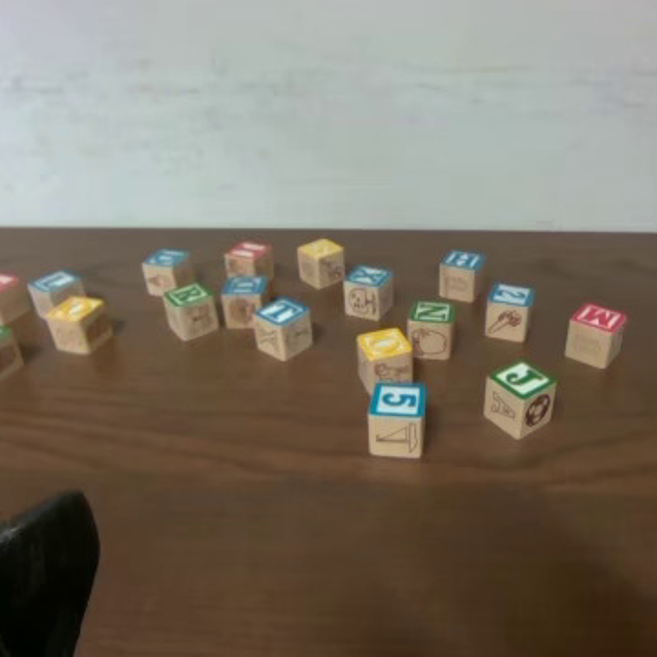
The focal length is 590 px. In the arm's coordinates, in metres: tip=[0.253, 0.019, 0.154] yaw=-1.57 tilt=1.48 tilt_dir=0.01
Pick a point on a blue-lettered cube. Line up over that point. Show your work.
Blue-lettered cube: pixel (367, 289)
Going straight down, the gripper lands: below the picture
Gap right in the picture ≈ -0.022 m
Gap up in the picture ≈ 0.343 m
Picture right, in the arm's axes = (cos(yaw), sin(yaw)) = (cos(-1.57), sin(-1.57)) = (0.001, -1.000)
Picture up, in the arm's axes = (-sin(yaw), cos(yaw)) = (1.000, 0.001)
Move = gap right * picture right + gap up * picture up = -0.022 * (0.001, -1.000) + 0.343 * (1.000, 0.001) = (0.343, 0.022) m
New position = tip + move = (0.253, 0.019) + (0.343, 0.022) = (0.596, 0.041) m
Length of the move = sqrt(0.343^2 + 0.022^2) = 0.344 m
Already lined up (within 0.02 m)? 0.344 >= 0.02, so no
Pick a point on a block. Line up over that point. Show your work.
Block: pixel (522, 389)
Going straight down, the gripper lands: below the picture
Gap right in the picture ≈ 0.072 m
Gap up in the picture ≈ 0.214 m
Picture right, in the arm's axes = (cos(yaw), sin(yaw)) = (cos(-1.57), sin(-1.57)) = (0.001, -1.000)
Picture up, in the arm's axes = (-sin(yaw), cos(yaw)) = (1.000, 0.001)
Move = gap right * picture right + gap up * picture up = 0.072 * (0.001, -1.000) + 0.214 * (1.000, 0.001) = (0.214, -0.072) m
New position = tip + move = (0.253, 0.019) + (0.214, -0.072) = (0.467, -0.053) m
Length of the move = sqrt(0.214^2 + (-0.072)^2) = 0.226 m
Already lined up (within 0.02 m)? 0.226 >= 0.02, so no
